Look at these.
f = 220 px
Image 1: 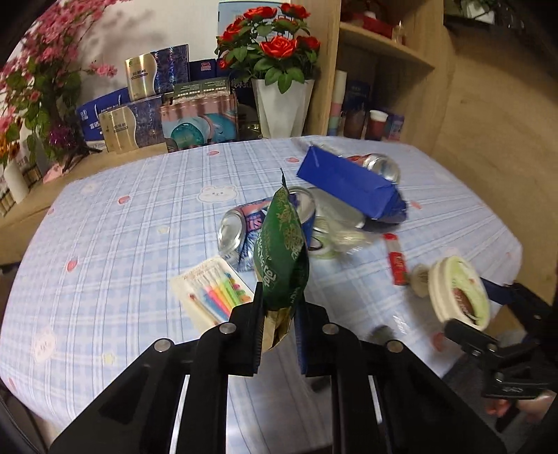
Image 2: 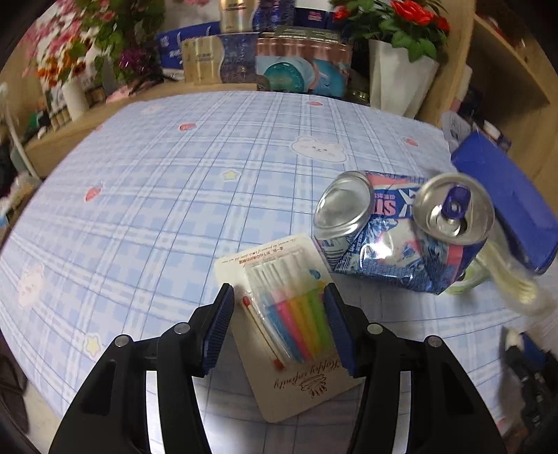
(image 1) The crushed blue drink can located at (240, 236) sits 9 inches from the camera.
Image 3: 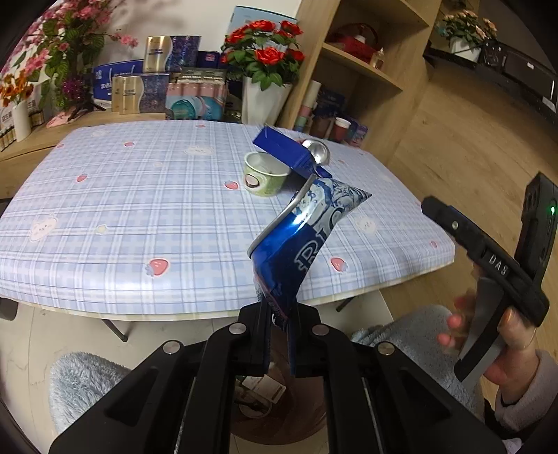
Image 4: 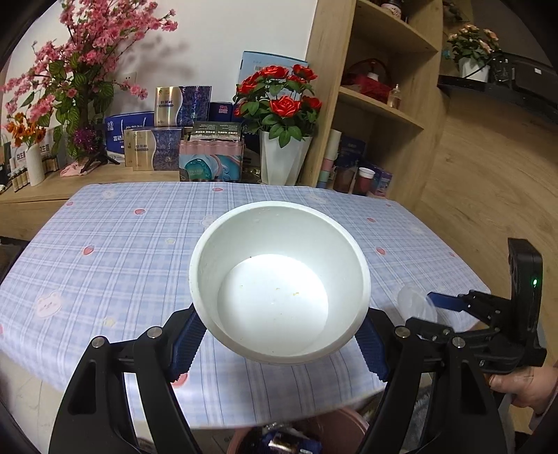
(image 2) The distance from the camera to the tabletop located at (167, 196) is 7 inches.
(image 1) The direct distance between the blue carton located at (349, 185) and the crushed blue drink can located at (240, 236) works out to 5 inches.
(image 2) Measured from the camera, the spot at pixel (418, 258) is 4 inches away.
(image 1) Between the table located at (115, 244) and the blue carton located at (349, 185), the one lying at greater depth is the table.
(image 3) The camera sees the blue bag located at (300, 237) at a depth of 3 inches.
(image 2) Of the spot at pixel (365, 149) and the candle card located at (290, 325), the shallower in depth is the candle card located at (290, 325).
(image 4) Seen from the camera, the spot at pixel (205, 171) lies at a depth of 24 inches.
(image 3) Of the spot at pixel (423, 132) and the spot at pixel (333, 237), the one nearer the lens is the spot at pixel (333, 237).
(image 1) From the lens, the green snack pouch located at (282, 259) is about 4 inches away.
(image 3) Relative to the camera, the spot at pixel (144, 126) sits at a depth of 19 inches.
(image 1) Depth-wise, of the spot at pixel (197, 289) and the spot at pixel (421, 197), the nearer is the spot at pixel (197, 289).
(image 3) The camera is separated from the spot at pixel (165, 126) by 20 inches.
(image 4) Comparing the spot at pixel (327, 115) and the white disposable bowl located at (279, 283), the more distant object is the spot at pixel (327, 115).
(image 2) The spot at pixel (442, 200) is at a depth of 4 inches.
